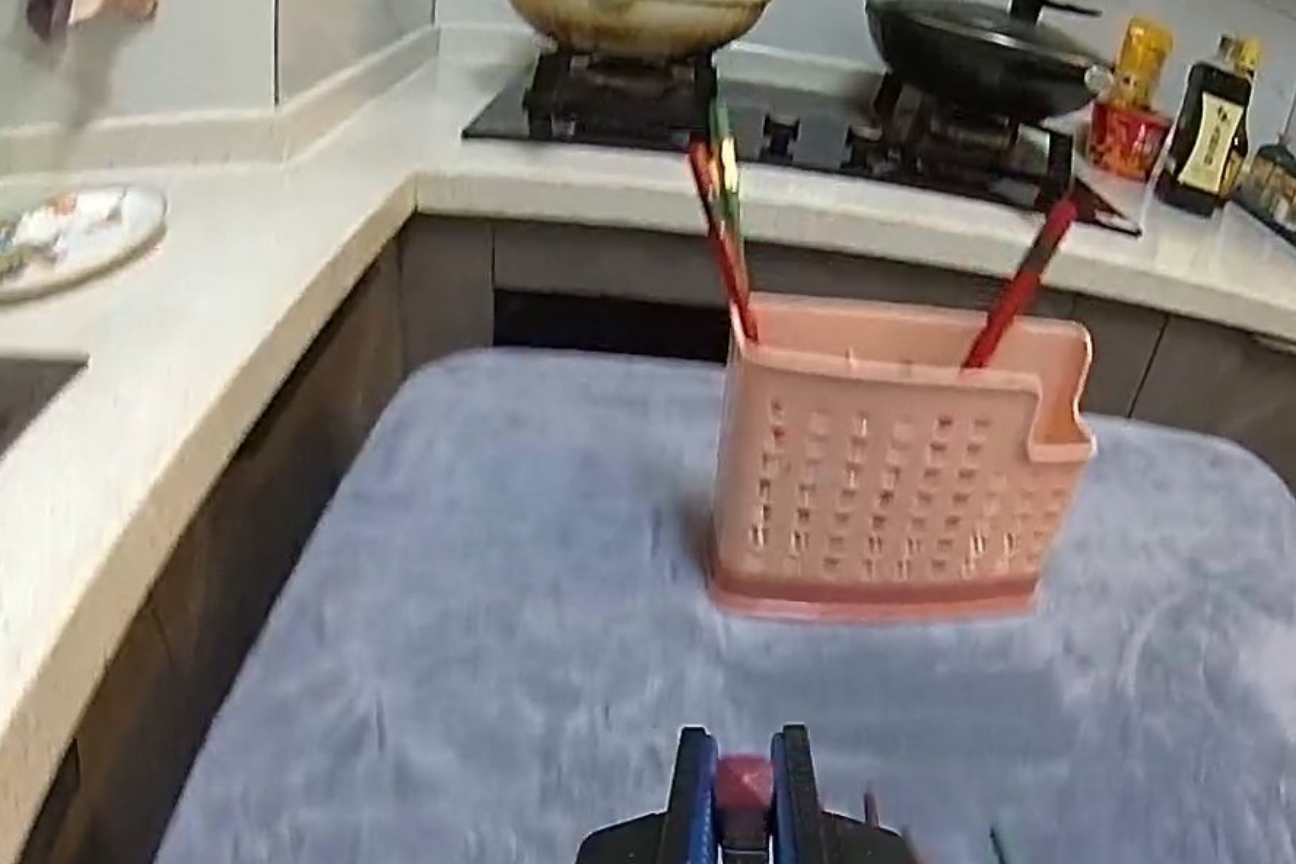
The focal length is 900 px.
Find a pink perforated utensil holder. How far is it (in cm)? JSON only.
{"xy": [888, 485], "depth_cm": 41.5}
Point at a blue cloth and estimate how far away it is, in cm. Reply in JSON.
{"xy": [479, 682], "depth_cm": 39.9}
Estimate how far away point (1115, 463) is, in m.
0.628
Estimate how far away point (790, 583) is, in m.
0.452
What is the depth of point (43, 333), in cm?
45.2
